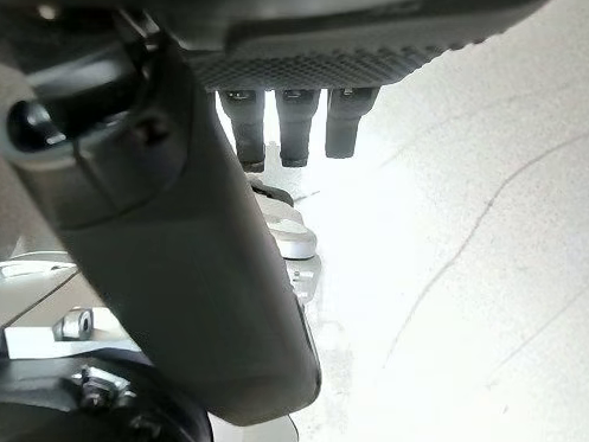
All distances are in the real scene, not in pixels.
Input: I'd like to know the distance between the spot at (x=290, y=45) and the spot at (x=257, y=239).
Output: approximately 4.2cm
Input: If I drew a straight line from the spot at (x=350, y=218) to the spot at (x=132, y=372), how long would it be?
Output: approximately 56.6cm
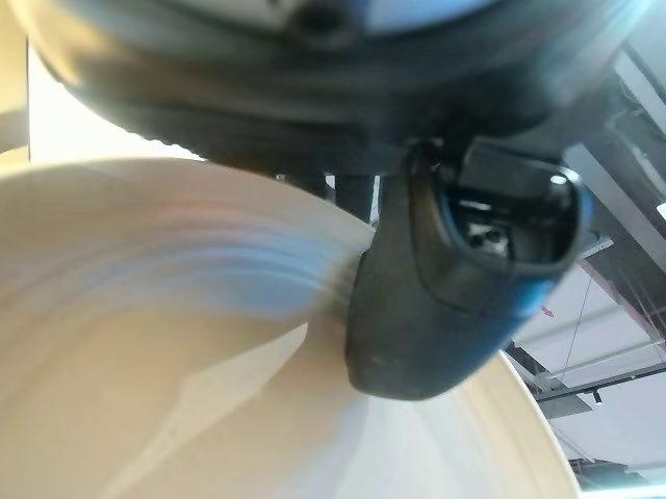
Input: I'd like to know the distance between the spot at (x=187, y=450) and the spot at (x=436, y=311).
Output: approximately 8.0cm
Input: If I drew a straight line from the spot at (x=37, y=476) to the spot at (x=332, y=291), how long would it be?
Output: approximately 8.5cm
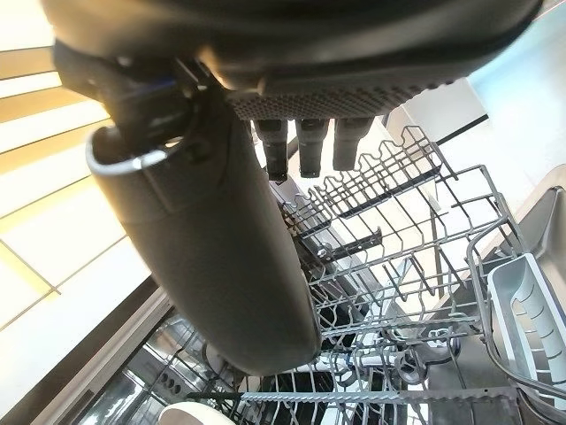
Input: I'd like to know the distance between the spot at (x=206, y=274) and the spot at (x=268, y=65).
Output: approximately 4.9cm
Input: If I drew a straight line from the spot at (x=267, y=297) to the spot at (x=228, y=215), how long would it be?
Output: approximately 2.9cm
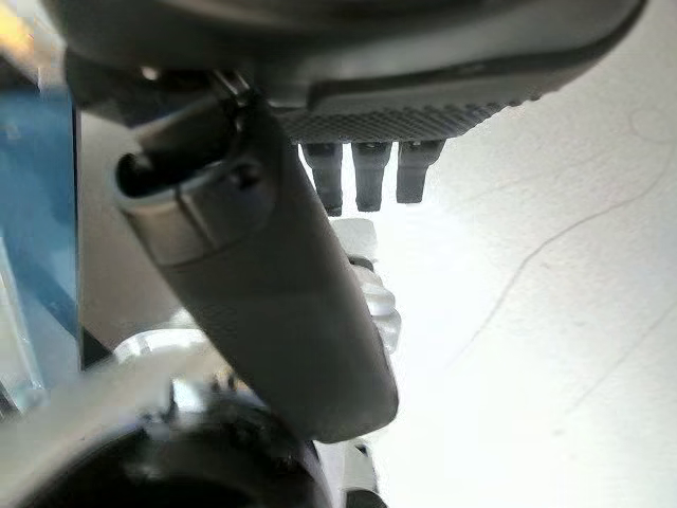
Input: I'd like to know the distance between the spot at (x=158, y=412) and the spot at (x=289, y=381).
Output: approximately 9.5cm
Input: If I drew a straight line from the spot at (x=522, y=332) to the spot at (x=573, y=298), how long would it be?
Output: approximately 11.2cm
